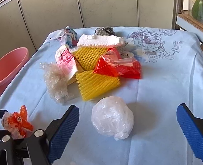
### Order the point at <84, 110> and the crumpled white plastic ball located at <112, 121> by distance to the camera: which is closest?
The crumpled white plastic ball located at <112, 121> is nearer.

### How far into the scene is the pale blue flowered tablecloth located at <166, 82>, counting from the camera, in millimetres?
Estimated at 245 mm.

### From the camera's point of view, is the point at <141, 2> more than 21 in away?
yes

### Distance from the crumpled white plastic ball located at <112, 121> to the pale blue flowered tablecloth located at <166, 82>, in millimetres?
Approximately 148 mm.

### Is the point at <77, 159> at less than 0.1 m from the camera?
no

